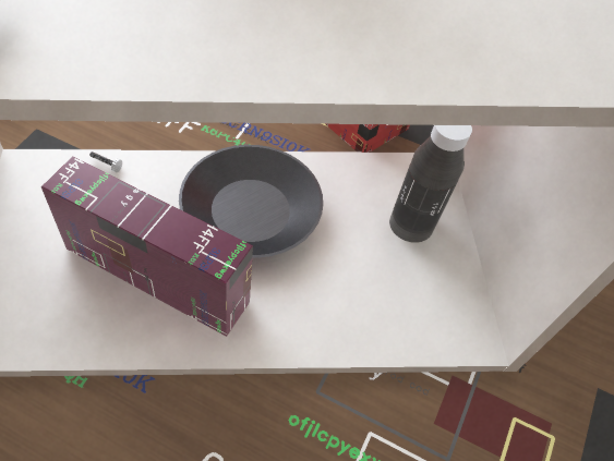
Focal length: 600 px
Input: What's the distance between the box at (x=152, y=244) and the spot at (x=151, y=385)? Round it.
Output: 13 centimetres
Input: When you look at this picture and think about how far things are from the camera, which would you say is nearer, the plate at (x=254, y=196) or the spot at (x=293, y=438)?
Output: the spot at (x=293, y=438)
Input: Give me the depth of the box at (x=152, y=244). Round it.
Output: 45 centimetres
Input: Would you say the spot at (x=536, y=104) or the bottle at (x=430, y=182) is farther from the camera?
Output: the bottle at (x=430, y=182)
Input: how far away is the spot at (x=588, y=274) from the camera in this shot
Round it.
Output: 42 centimetres
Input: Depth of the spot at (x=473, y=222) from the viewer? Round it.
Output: 61 centimetres
